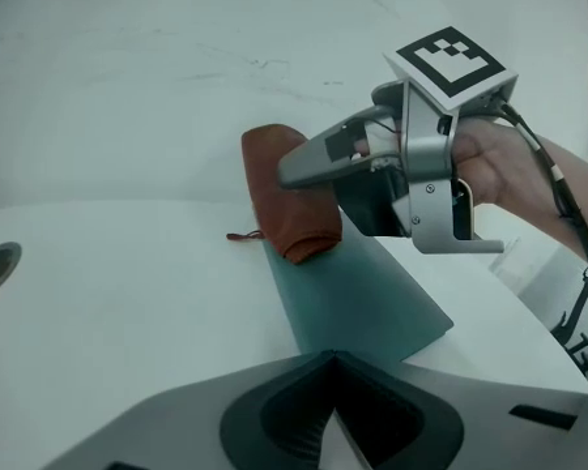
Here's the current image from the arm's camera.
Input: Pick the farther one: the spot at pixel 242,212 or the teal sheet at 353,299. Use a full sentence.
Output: Comparing the spot at pixel 242,212 with the teal sheet at 353,299, the object at greater depth is the spot at pixel 242,212.
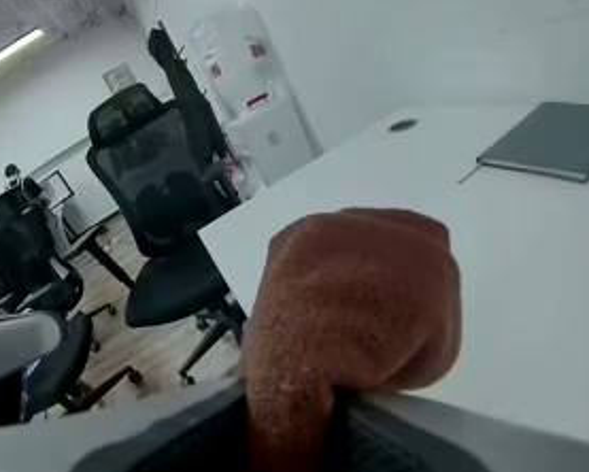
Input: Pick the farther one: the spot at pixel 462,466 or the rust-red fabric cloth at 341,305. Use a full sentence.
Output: Comparing the spot at pixel 462,466 with the rust-red fabric cloth at 341,305, the object at greater depth is the rust-red fabric cloth at 341,305.
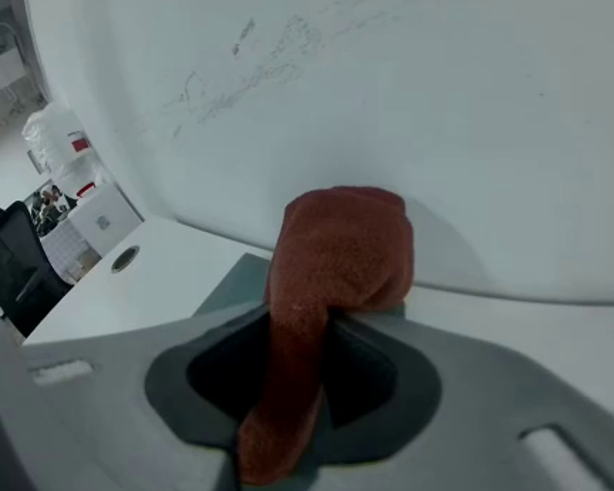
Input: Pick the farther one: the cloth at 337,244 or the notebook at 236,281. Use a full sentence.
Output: Comparing the cloth at 337,244 with the notebook at 236,281, the object at greater depth is the notebook.
